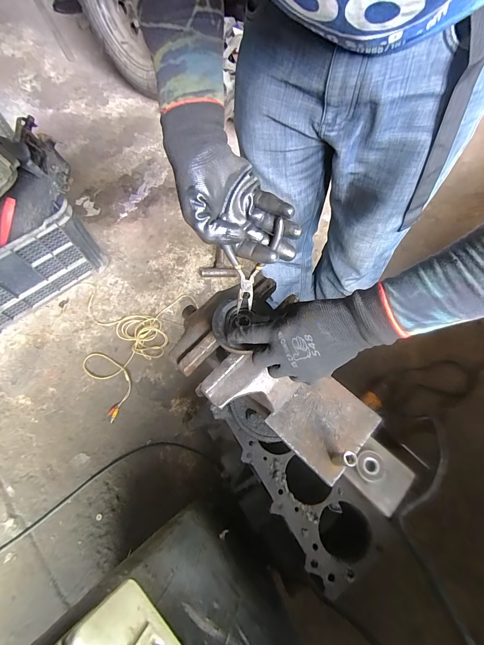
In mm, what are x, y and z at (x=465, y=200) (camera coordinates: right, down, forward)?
(968, -528, 1272)

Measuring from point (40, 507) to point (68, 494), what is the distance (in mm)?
78

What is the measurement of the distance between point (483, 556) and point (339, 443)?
853 millimetres

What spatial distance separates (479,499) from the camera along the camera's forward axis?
3.041 feet

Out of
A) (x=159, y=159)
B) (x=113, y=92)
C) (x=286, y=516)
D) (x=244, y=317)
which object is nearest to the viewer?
(x=244, y=317)

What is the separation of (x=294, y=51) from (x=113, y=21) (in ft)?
5.361

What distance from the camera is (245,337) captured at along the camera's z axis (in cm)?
36.6

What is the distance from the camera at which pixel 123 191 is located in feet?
4.370

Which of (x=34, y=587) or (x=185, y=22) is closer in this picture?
(x=185, y=22)

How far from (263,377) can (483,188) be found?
5.170 ft

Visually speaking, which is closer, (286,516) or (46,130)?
(286,516)

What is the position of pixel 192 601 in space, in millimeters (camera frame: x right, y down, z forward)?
(-53, 301, 317)

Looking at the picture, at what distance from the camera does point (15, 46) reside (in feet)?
6.000

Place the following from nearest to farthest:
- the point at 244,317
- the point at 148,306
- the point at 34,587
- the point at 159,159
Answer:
1. the point at 244,317
2. the point at 34,587
3. the point at 148,306
4. the point at 159,159

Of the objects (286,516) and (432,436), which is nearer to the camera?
(286,516)

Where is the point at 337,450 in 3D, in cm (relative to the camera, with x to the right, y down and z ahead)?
(13.8, 18.4, 42.2)

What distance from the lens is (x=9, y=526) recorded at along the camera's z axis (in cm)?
81.2

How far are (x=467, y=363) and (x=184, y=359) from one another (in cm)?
102.3

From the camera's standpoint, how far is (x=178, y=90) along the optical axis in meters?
0.301

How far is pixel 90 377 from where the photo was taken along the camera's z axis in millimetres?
985

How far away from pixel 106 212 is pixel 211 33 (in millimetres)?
1161

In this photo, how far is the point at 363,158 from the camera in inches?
17.26

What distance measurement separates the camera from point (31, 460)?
0.886 metres
